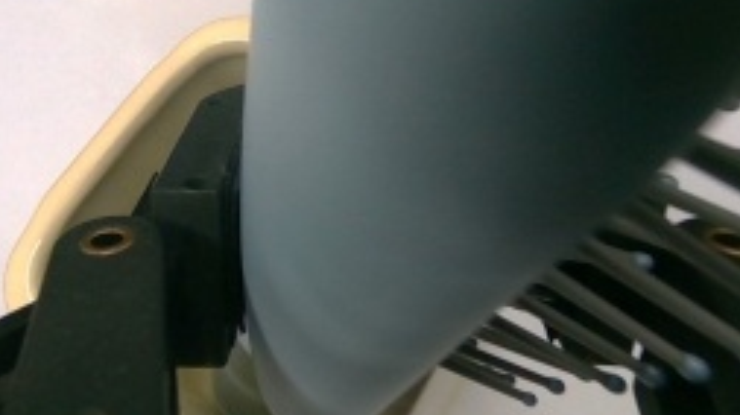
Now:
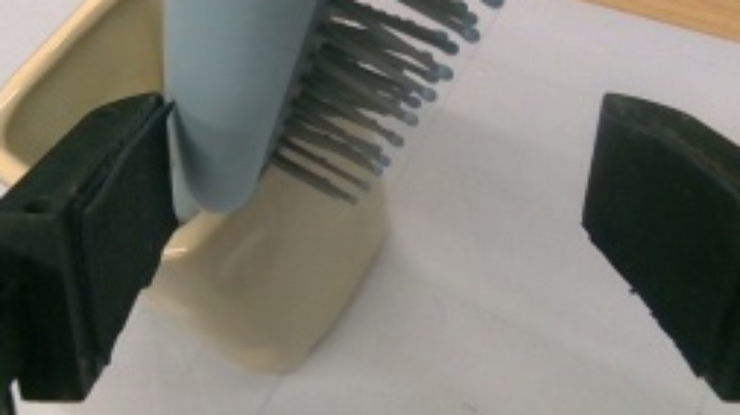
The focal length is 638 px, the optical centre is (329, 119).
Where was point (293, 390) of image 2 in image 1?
out of view
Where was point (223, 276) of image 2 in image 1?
out of view
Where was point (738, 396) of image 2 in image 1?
on the gripper
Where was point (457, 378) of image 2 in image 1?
out of view
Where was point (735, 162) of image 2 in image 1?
on the gripper
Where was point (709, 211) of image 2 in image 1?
on the gripper
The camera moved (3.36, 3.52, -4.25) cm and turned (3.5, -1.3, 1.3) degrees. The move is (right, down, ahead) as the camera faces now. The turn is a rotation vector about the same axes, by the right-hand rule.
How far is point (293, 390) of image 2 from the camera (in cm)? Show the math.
Same point in image 1: out of view, so can't triangulate
Depth by eye ~ 21.6 cm
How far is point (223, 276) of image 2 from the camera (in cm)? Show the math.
Same point in image 1: out of view, so can't triangulate
Depth by eye ~ 14.7 cm
